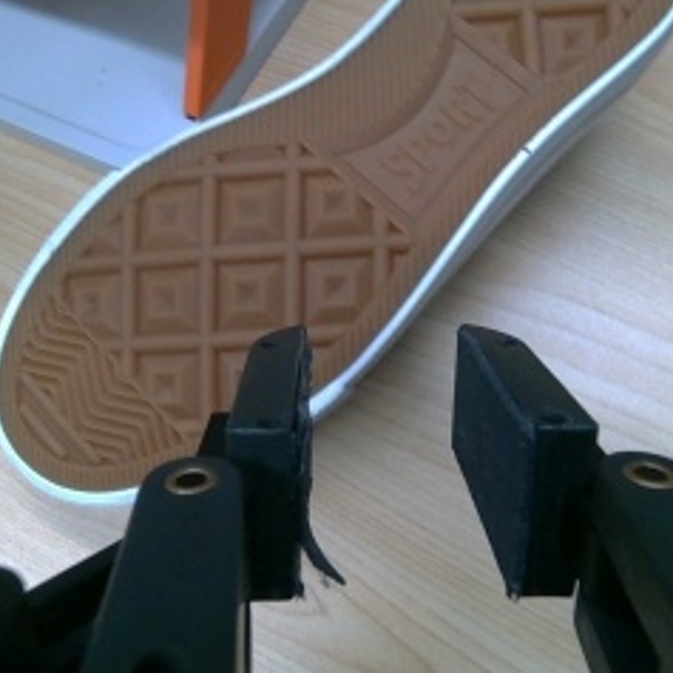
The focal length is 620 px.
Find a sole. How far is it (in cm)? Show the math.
Location: (299, 217)
Edges: (268, 96), (410, 322)
Size in the image = sqrt((410 - 268)^2 + (322 - 96)^2) = 267 px
Actual size: about 7.5 cm
Distance = focal length * actual size / size in the image = 620 * 7.5 / 267 = 17.4 cm
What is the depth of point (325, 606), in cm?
18.8
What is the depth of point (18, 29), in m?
0.269
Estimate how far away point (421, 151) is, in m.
0.170
